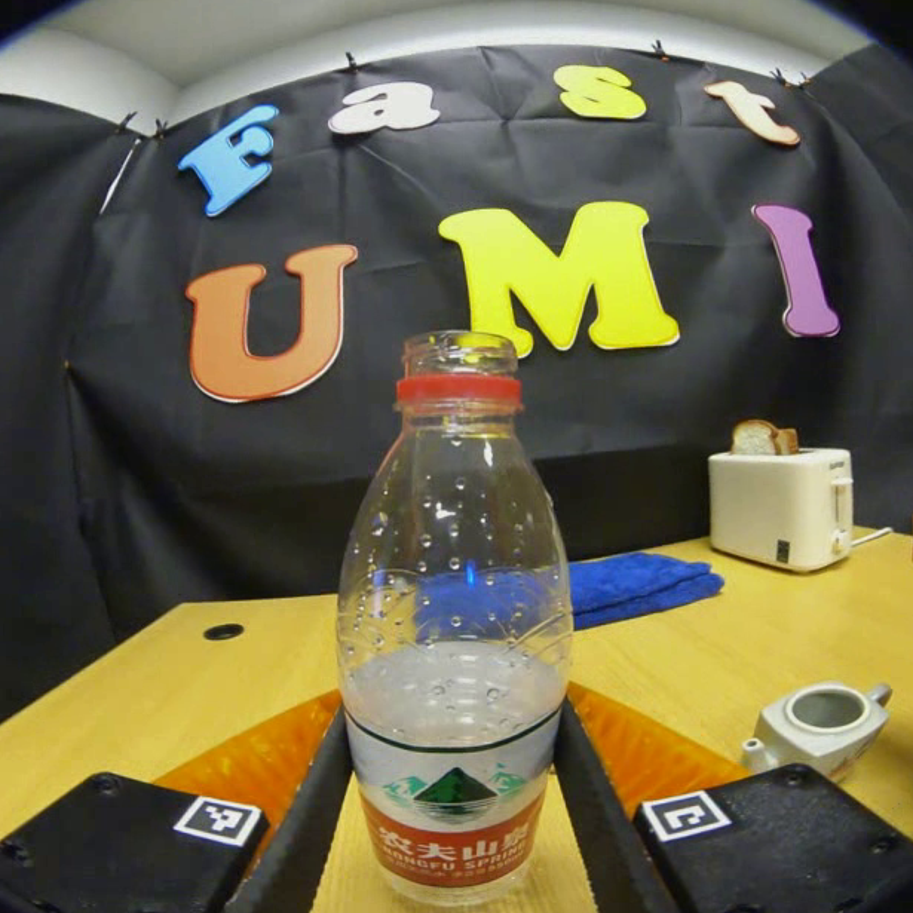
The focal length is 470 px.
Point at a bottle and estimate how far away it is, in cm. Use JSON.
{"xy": [453, 581], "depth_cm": 9.3}
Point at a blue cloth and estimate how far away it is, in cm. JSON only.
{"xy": [631, 585], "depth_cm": 46.7}
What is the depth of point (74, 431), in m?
0.596
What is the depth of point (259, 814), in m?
0.063
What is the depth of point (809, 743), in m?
0.120
